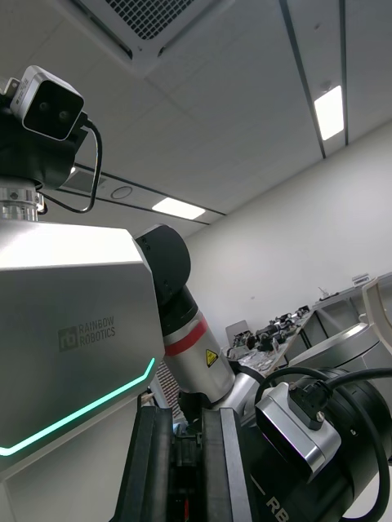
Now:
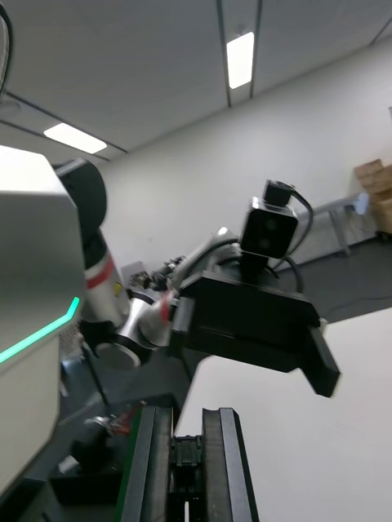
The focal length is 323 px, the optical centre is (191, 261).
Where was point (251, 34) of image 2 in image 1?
[338, 88]
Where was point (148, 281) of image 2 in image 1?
[253, 341]
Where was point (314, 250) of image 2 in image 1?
out of view
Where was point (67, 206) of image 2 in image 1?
[143, 272]
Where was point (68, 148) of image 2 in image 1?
[172, 218]
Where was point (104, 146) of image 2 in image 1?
[203, 211]
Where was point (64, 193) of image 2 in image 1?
[141, 261]
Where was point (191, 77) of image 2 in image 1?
[281, 138]
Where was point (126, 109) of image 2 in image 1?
[221, 177]
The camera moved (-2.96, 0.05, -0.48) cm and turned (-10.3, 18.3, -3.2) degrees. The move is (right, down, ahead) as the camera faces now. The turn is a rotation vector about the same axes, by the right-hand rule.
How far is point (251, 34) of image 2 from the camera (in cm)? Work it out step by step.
Match in image 1: (338, 88)
Lens distortion: too large to triangulate
Depth: about 317.8 cm
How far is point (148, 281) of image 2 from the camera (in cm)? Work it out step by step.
Match in image 1: (253, 341)
Lens distortion: small
Corrected for the turn = (253, 341) rotated by (10.3, -18.3, 3.2) degrees = (146, 281)
Shift in x = 146 - 148 = -2 px, too small to triangulate
Depth: about 352.0 cm
